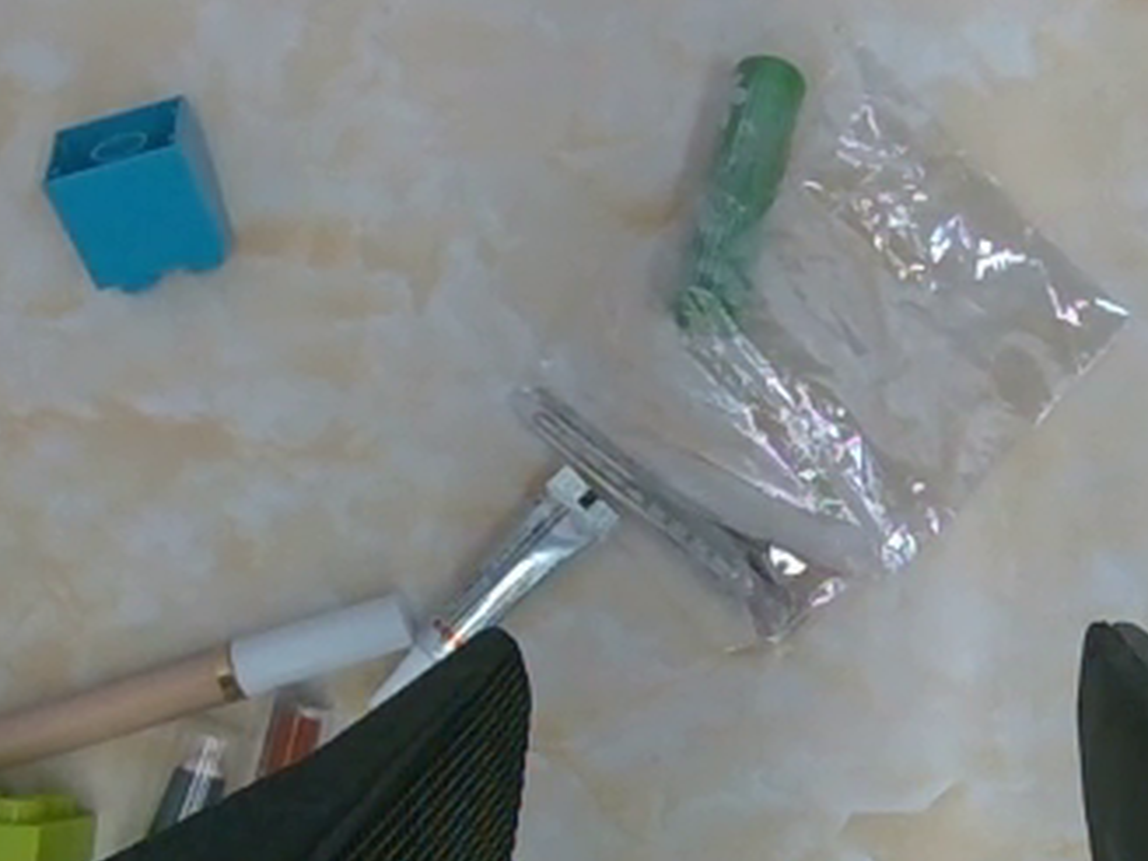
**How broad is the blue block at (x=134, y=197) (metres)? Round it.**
0.04 m

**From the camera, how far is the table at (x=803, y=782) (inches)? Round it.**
14 in

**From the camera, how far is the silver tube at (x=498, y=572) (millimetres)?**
351 mm

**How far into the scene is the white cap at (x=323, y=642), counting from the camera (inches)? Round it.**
13 in

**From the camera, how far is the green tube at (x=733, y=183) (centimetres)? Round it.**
37 cm

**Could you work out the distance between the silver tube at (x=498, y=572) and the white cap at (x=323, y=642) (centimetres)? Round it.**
4 cm

